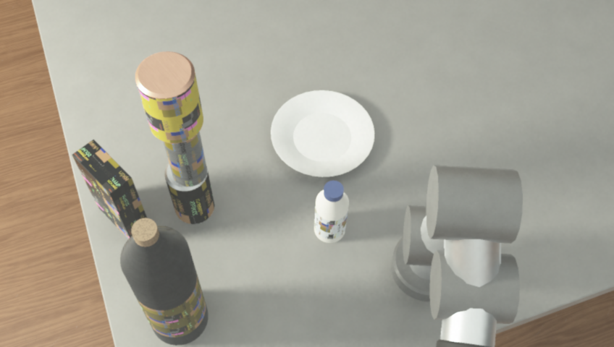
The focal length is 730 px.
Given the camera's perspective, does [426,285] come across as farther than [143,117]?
No

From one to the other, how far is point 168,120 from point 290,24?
567mm

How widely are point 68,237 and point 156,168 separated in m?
0.878

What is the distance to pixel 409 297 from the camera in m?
1.147

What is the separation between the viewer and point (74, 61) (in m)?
1.374

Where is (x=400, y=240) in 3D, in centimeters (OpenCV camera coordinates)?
(14.9, 10.7, 116.1)

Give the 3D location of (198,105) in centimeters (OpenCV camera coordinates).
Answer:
(-14.2, -8.9, 95.2)

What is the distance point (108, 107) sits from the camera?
1322mm

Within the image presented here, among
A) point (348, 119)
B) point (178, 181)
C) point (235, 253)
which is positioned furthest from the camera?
point (348, 119)

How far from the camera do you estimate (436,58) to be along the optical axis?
1391mm

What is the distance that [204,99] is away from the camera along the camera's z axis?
52.52 inches

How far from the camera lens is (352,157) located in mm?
1261

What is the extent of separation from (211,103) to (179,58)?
41.5 centimetres

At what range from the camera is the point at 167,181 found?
3.638ft

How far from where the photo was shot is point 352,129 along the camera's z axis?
1.299 meters

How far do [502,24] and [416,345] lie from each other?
2.236 ft

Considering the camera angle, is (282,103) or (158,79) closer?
(158,79)
